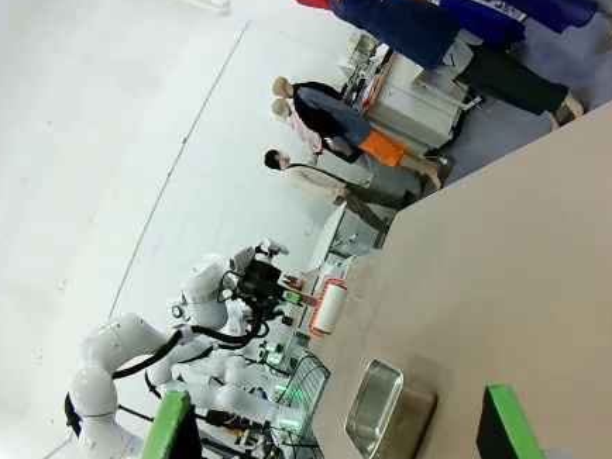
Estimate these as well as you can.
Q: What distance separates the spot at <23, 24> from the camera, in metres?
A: 4.153m
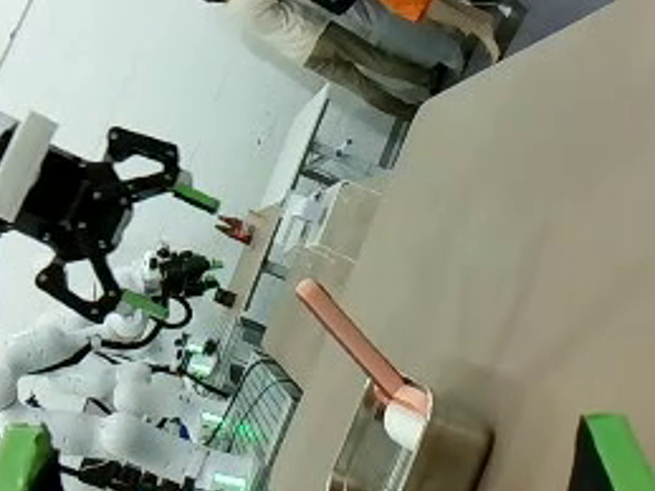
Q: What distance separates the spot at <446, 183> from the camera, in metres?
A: 1.018m
